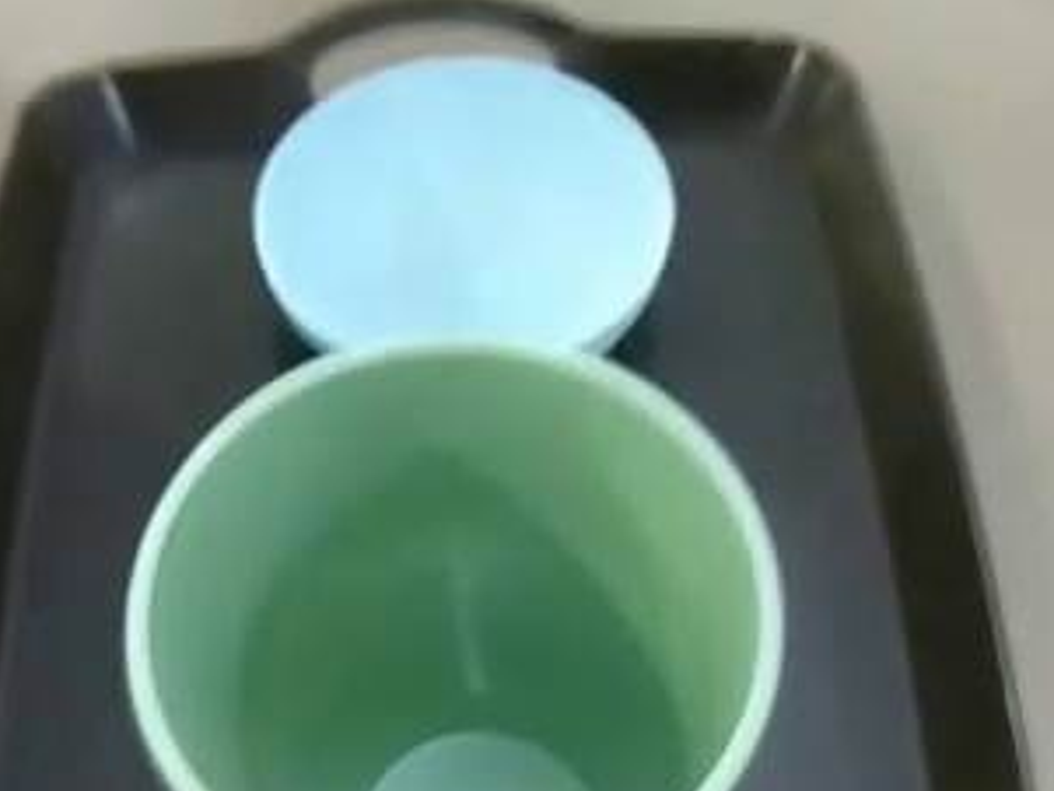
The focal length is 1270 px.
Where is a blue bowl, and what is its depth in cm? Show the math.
Position in the image: (463, 208)
Edge pixels: (253, 204), (674, 204)
Size in the image = 674 - 253 = 421 px
Physical size ~ 11.5 cm
Depth = focal length * physical size / size in the image = 1270 * 11.5 / 421 = 34.7 cm
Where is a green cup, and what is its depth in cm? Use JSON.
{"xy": [449, 649], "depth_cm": 27.4}
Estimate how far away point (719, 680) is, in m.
0.189
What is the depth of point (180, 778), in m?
0.155
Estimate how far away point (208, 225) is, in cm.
40.9
